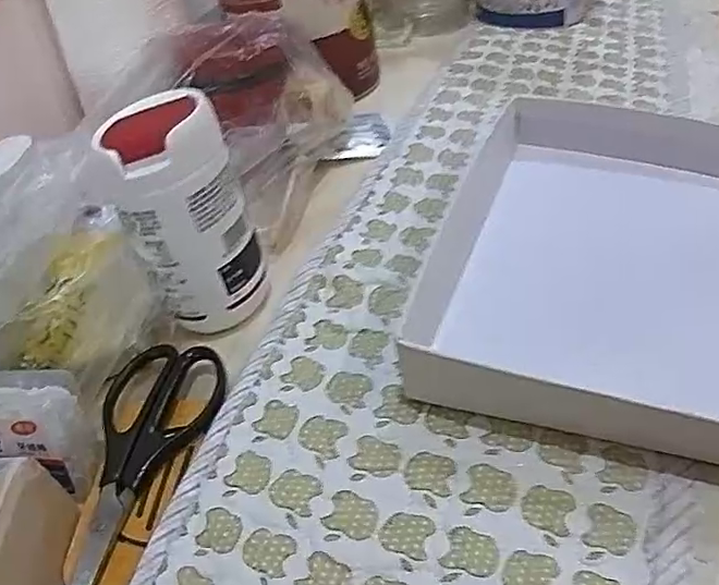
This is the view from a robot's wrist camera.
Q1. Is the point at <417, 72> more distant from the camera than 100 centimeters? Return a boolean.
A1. False

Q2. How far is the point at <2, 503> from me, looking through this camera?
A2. 21.4 centimeters.

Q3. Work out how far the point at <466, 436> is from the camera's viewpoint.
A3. 25.0 centimeters.

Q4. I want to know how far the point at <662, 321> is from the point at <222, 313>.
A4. 20.0 centimeters.

